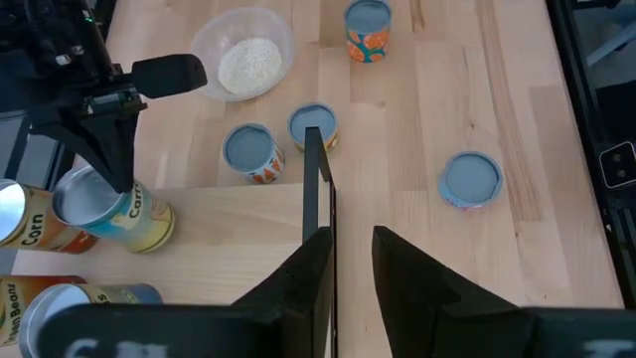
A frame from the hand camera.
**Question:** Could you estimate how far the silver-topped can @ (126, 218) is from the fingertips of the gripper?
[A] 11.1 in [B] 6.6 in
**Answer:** A

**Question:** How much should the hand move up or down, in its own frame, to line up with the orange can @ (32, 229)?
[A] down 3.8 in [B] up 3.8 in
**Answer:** A

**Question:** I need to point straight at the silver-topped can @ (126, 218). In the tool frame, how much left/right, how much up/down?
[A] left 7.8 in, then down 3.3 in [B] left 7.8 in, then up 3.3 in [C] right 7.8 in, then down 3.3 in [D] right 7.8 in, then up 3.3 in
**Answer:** A

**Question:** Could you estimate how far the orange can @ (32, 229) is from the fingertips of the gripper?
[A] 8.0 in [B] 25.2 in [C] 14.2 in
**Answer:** C

